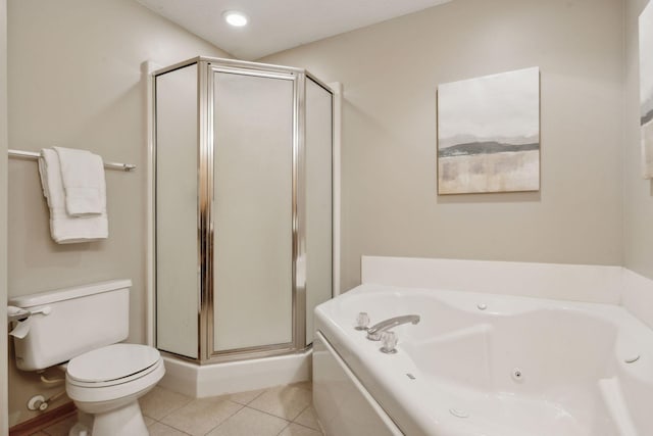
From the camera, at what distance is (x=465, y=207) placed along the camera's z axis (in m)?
2.11

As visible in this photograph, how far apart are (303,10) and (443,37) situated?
978 millimetres

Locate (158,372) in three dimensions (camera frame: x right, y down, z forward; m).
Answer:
(-0.81, 0.74, 1.56)

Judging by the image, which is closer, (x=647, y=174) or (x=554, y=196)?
(x=647, y=174)

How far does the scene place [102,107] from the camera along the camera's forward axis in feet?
6.41

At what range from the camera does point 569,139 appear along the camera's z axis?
184 cm

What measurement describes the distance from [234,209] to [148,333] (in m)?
1.02

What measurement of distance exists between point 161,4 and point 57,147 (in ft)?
3.96

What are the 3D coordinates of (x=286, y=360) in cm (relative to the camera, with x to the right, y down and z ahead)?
(-27, 94, 213)

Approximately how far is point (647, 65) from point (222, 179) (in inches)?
85.2

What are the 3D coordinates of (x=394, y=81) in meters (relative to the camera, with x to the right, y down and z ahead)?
(0.49, -0.99, 2.34)

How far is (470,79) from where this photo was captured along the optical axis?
6.80ft

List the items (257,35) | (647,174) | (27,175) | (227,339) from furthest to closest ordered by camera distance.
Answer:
(257,35) > (227,339) > (27,175) > (647,174)

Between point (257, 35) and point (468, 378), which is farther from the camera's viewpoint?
point (257, 35)

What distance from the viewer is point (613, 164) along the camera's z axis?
5.78 feet

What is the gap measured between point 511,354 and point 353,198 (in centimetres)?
140

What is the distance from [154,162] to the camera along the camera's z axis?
218cm

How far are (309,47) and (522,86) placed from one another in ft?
5.36

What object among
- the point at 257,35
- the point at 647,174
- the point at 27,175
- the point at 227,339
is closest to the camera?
the point at 647,174

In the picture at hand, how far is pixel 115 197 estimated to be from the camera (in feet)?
6.63

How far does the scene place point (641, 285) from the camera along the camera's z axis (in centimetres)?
151

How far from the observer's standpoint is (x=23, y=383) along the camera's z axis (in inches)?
64.2

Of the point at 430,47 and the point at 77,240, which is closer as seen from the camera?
the point at 77,240
